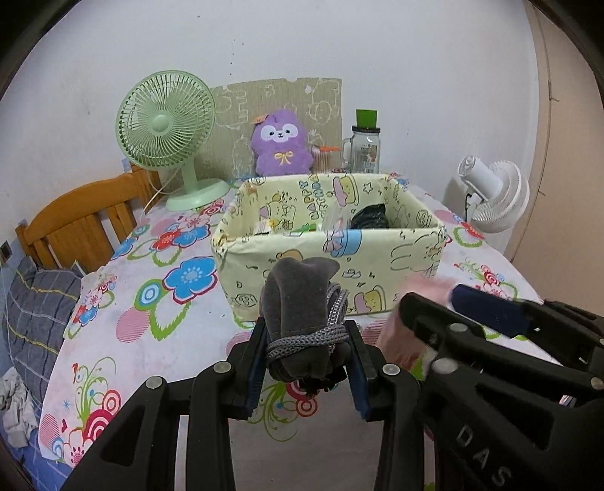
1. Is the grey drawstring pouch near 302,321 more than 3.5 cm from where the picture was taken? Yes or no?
Yes.
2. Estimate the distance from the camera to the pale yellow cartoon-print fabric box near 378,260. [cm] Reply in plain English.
The distance between the lens and the pale yellow cartoon-print fabric box near 378,260 is 18.0 cm.
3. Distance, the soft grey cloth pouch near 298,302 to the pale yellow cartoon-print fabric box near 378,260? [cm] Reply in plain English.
Between the soft grey cloth pouch near 298,302 and the pale yellow cartoon-print fabric box near 378,260, the distance is 11.1 cm.
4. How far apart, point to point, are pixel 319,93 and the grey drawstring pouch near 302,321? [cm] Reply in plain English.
The 3D distance between pixel 319,93 and the grey drawstring pouch near 302,321 comes to 66.6 cm.
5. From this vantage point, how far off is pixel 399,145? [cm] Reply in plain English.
The estimated depth of pixel 399,145 from the camera is 64.6 cm.
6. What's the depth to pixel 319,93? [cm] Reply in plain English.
In this image, the depth of pixel 319,93 is roughly 52.6 cm.
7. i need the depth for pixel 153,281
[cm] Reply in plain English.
The estimated depth of pixel 153,281 from the camera is 28.5 cm.
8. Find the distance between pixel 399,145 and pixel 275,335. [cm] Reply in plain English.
The Euclidean distance from pixel 399,145 to pixel 275,335 measures 76.5 cm.
